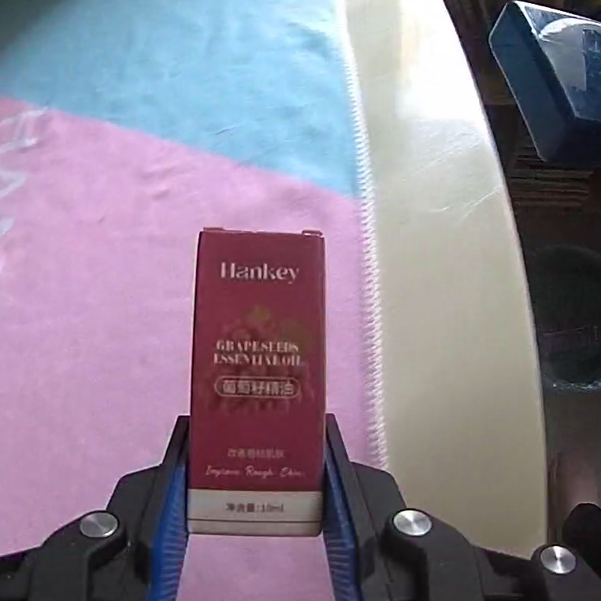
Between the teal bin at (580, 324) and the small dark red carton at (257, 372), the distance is 34.7 inches.
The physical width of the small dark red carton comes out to 1.1 inches.
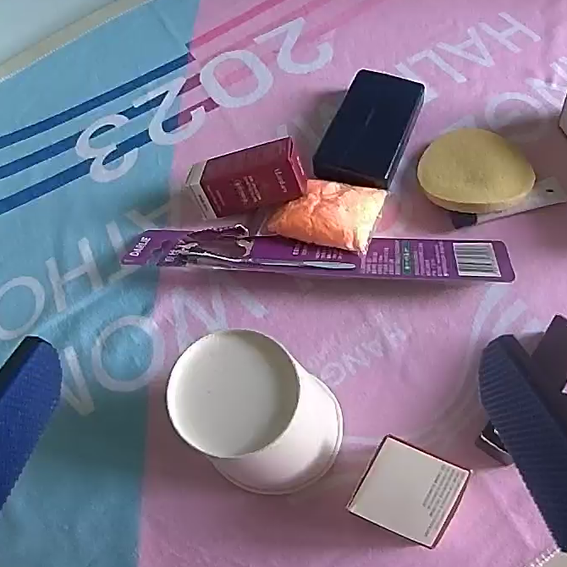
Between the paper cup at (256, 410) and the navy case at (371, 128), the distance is 8.2 inches.
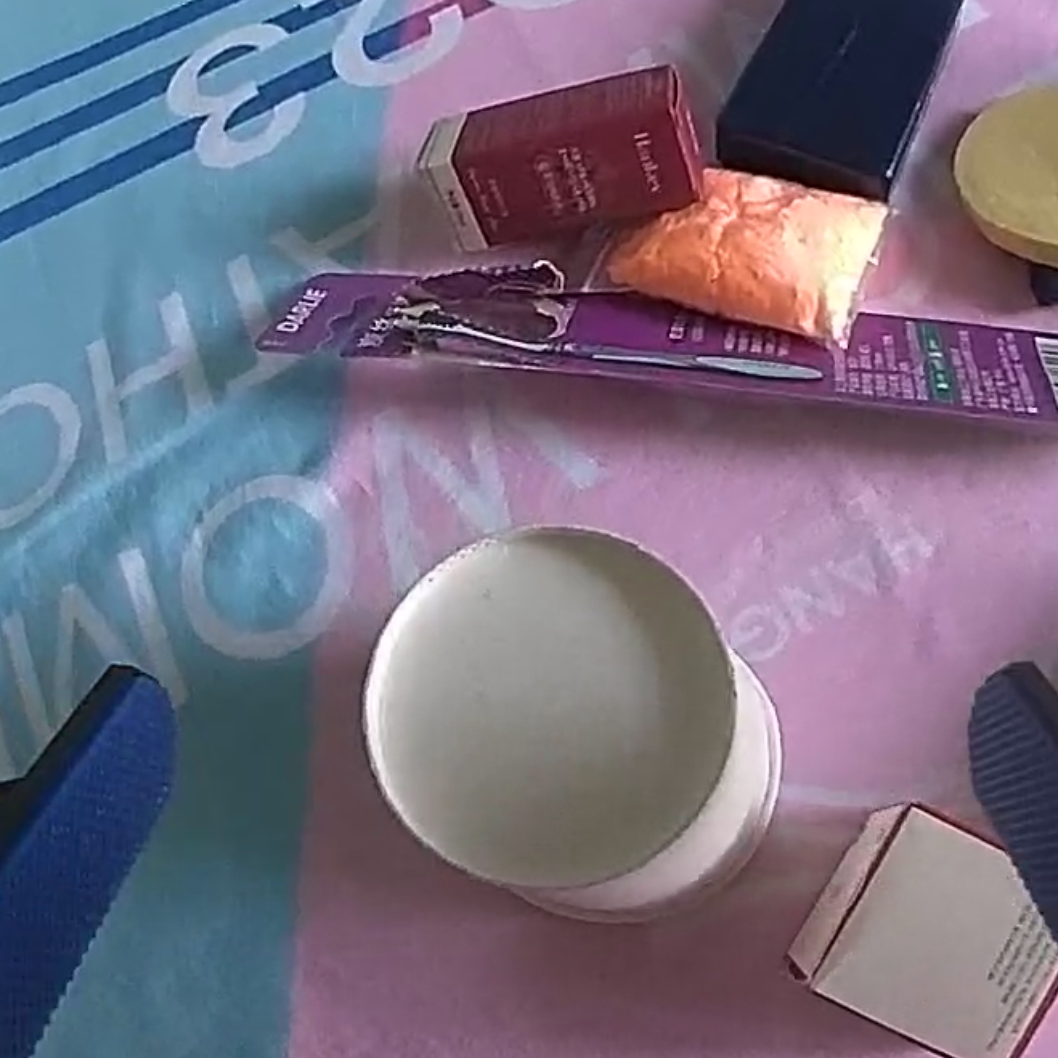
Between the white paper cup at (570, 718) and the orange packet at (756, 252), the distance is 5.3 inches.
